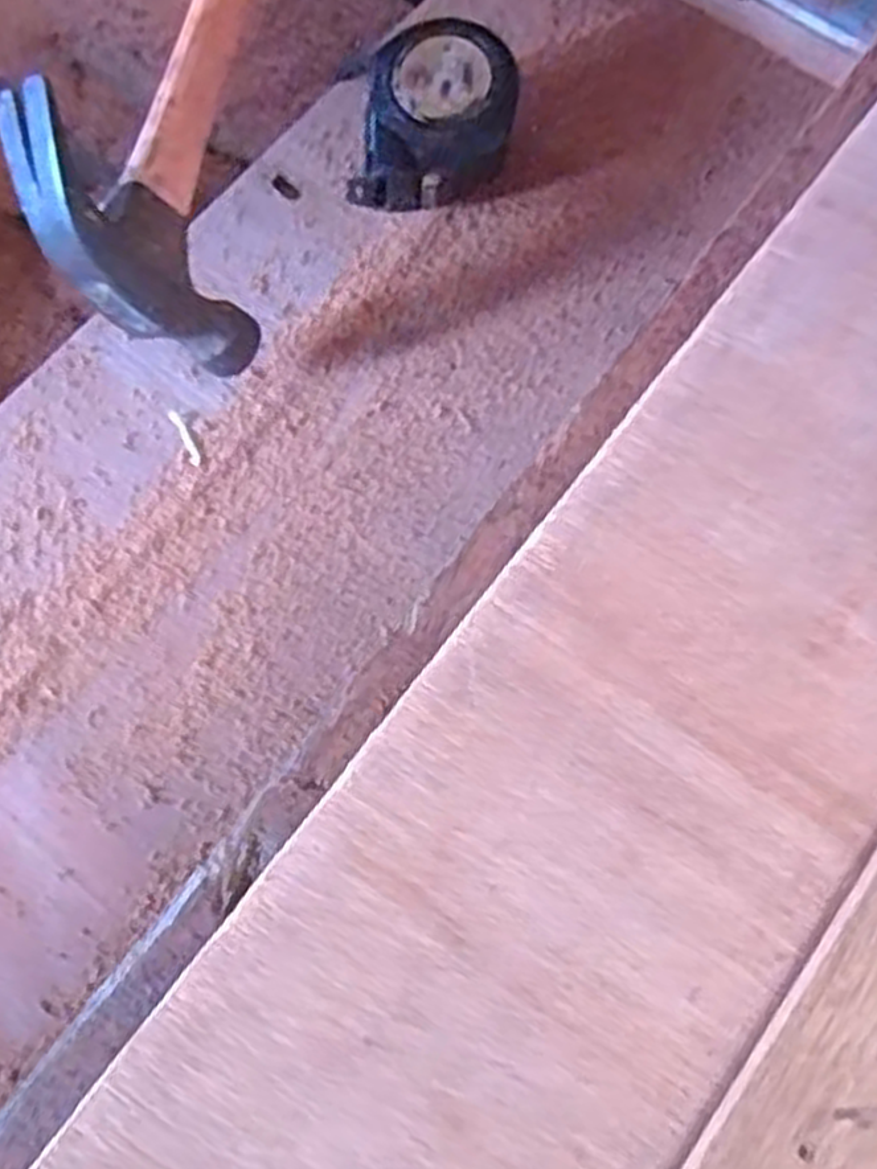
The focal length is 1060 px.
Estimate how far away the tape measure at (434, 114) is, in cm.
40.6
